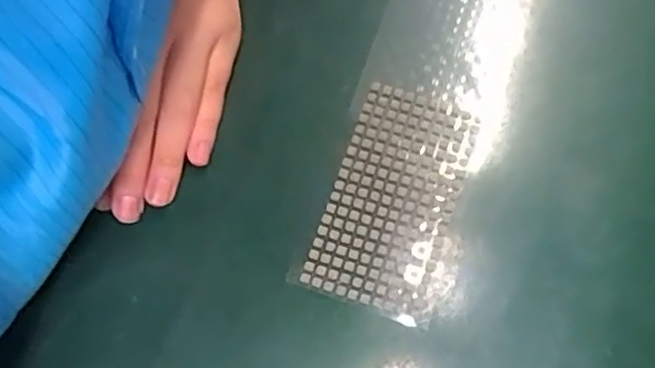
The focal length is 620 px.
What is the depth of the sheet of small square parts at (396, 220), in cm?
29.6
